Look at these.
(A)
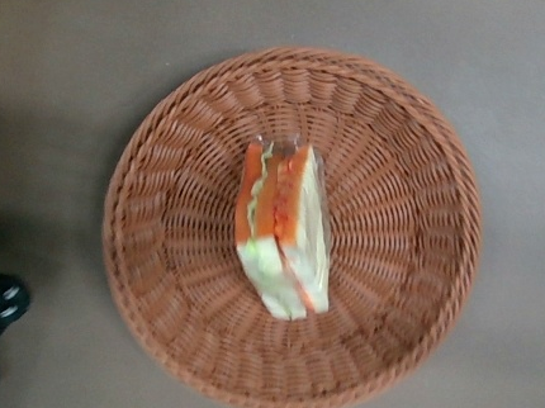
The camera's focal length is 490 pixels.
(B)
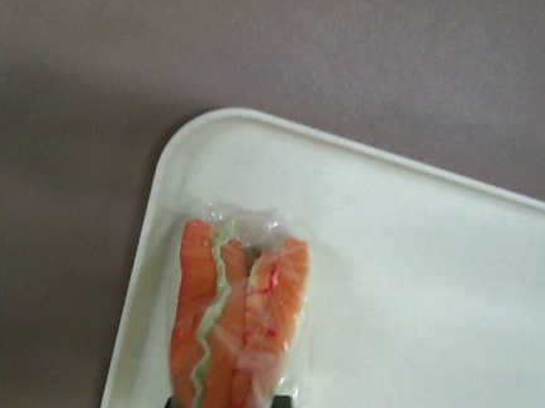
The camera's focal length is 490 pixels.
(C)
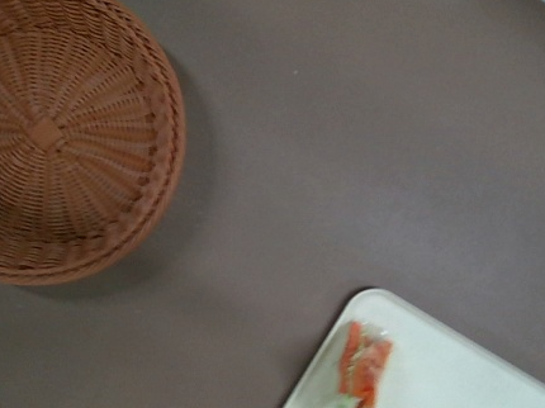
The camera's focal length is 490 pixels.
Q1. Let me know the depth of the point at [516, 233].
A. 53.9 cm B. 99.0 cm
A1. A

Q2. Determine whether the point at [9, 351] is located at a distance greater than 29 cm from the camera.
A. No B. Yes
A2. B

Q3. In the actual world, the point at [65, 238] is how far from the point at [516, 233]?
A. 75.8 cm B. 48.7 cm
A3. B

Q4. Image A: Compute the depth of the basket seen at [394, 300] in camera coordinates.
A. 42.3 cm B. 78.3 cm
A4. A

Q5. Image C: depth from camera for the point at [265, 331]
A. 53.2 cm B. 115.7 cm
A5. A

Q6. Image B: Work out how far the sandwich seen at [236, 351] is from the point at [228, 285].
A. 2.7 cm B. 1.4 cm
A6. A

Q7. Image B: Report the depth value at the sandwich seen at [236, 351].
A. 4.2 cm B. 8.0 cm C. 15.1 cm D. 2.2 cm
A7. C

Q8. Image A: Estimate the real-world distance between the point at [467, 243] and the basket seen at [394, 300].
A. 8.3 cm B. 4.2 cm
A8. A

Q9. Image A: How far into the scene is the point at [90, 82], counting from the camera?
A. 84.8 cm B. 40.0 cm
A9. B

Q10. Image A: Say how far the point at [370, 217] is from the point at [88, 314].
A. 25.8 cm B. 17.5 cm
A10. A

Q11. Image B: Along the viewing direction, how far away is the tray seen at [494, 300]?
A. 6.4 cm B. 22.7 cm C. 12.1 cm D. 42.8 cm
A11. B

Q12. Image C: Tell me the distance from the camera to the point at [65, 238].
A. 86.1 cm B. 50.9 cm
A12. B

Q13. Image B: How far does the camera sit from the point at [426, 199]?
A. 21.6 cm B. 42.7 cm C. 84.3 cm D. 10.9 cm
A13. A

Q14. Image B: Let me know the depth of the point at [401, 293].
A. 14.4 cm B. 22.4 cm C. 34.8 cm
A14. B

